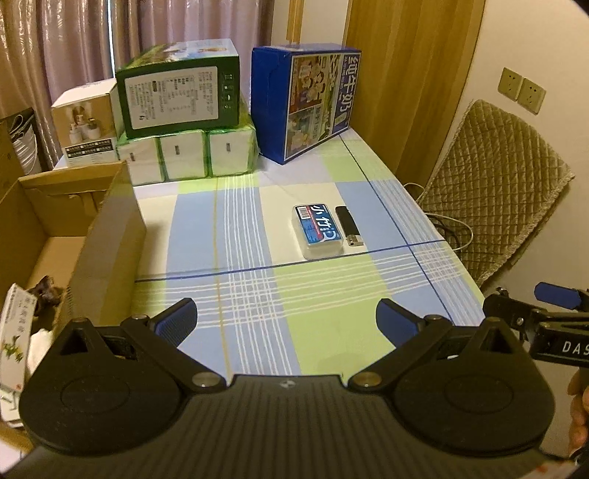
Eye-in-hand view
<question>For this image, determine the depth of the small blue-labelled case near <318, 231>. In centimeters, please.</question>
<answer>38.2 cm</answer>
<question>Depth of the black lighter near <349, 230> from the viewer? In centimeters, please.</question>
<answer>42.6 cm</answer>
<question>In terms of depth, which comes first from the camera: the cardboard box near <106, 236> or the point at <399, 450>?</question>
<answer>The point at <399, 450></answer>
<question>How far from the camera would you say the point at <437, 100> is? In centimeters, please.</question>
<answer>76.0 cm</answer>
<question>Any idea how far the small blue-labelled case near <318, 231> is from the cardboard box near <106, 236>? In centimeters, please.</question>
<answer>27.1 cm</answer>
<question>What's the distance to the checked table near <254, 309> from the camera position? In centimeters, please.</question>
<answer>32.4 cm</answer>
<question>Distance of the point at <440, 411> relative to the checked table near <254, 309>? In centimeters, please.</question>
<answer>29.5 cm</answer>
